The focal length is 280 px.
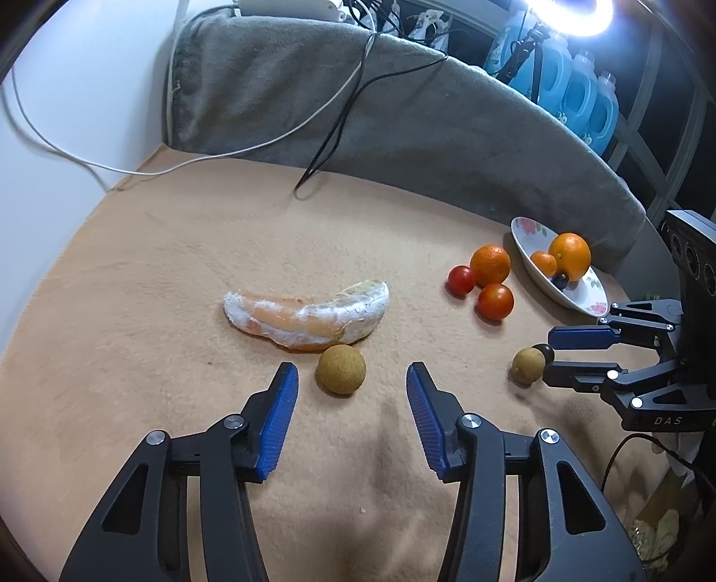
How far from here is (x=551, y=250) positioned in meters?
0.289

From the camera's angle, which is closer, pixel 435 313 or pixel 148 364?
pixel 148 364

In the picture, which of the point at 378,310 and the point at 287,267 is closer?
the point at 378,310

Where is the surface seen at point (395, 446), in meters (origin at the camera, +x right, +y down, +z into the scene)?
(0.022, 0.077, 0.127)

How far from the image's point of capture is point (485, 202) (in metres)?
0.343

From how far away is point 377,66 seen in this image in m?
0.218

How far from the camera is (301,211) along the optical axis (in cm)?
24.5

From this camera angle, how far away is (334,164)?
0.313 metres

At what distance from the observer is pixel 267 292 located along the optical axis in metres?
0.173

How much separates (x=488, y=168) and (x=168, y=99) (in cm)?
42.0

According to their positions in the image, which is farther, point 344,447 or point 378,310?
point 378,310

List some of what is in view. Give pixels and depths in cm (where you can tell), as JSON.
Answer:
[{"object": "tan blanket", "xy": [178, 278], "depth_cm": 16.0}, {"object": "ring light", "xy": [575, 17]}, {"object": "white wall", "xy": [80, 67]}, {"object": "grey cushion", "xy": [402, 112], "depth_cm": 25.9}]

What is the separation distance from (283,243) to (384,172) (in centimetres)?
18.6

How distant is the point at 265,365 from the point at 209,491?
0.095 metres

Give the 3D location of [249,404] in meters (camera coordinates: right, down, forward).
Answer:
(-0.036, 0.037, 0.087)

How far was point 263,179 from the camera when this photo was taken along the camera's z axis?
0.888 ft

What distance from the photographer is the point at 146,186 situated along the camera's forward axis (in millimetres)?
216

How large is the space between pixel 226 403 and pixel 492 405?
161 mm
